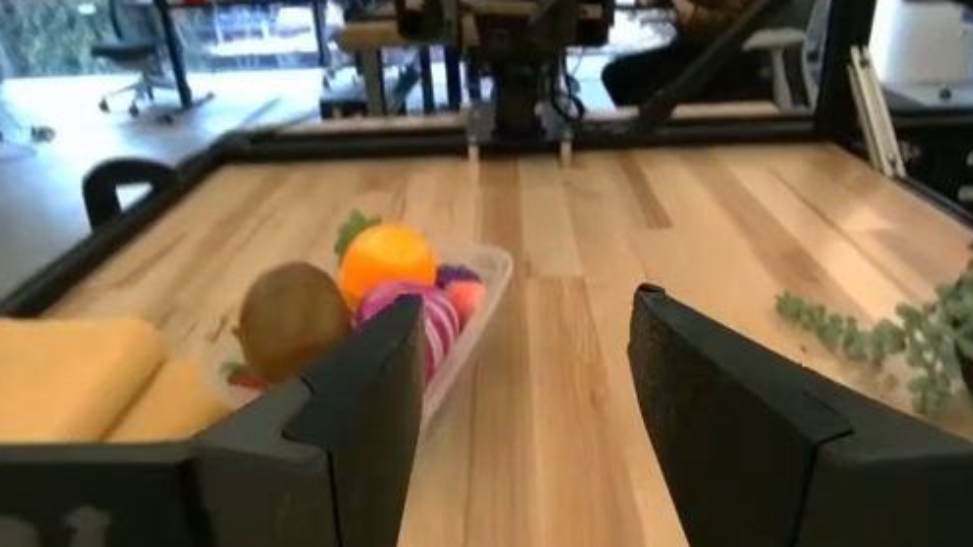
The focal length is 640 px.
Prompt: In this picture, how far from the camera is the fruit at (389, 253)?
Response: 13.4 inches.

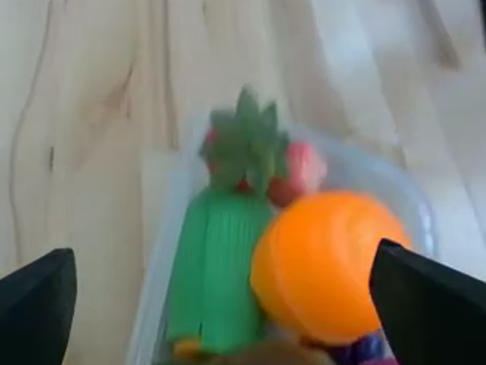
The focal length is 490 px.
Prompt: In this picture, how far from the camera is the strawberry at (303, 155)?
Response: 8.3 inches.

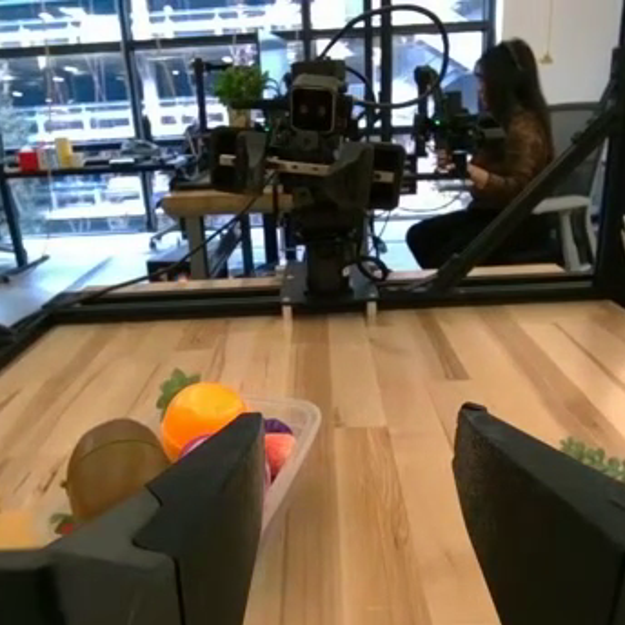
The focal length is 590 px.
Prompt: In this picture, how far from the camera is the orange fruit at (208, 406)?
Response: 13.6 inches.

